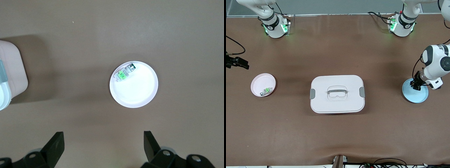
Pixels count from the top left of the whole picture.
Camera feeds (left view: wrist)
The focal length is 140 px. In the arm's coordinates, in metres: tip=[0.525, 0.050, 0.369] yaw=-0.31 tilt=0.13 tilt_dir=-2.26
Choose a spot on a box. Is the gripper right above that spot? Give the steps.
Box: pixel (11, 77)
Going straight down, the gripper lands at: (113, 78)
Error right in the image ≈ -0.323 m
Error up in the image ≈ 0.024 m
Image right, in the arm's axes = (cos(yaw), sin(yaw)) = (cos(-0.31), sin(-0.31)) = (0.952, -0.305)
Image up, in the arm's axes = (-sin(yaw), cos(yaw)) = (0.305, 0.952)
Move = error right × image right + error up × image up = -0.323 × (0.952, -0.305) + 0.024 × (0.305, 0.952) = (-0.300, 0.121) m
Target = tip + move = (0.525, 0.050) + (-0.300, 0.121) = (0.225, 0.171) m
Length of the move = √((-0.300)² + 0.121²) = 0.323 m
Lined up (within 0.02 m)? 0.323 ≥ 0.02, so no
